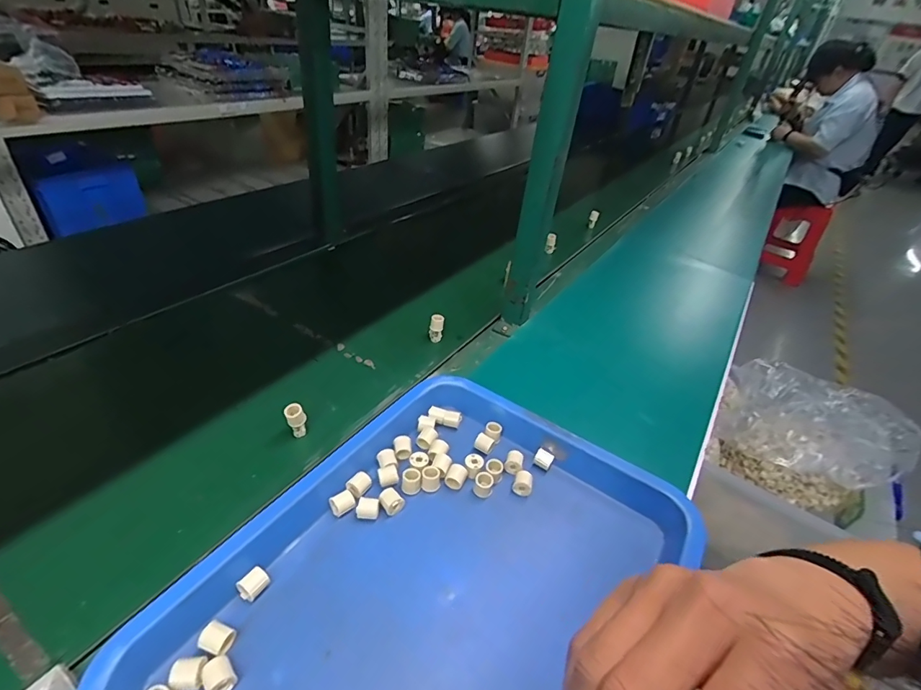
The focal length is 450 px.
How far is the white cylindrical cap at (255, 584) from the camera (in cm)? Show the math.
Edge pixels: (239, 597), (266, 572)
Actual size: about 3.0 cm
Size in pixels = sqrt((266 - 239)^2 + (597 - 572)^2) = 37 px
Distance = focal length * actual size / size in pixels = 450 * 3.0 / 37 = 36.5 cm
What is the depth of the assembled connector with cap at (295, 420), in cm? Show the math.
Edge pixels: (289, 404), (304, 436)
Actual size: about 4.1 cm
Size in pixels = sqrt((304 - 289)^2 + (436 - 404)^2) = 35 px
Distance = focal length * actual size / size in pixels = 450 * 4.1 / 35 = 52.7 cm
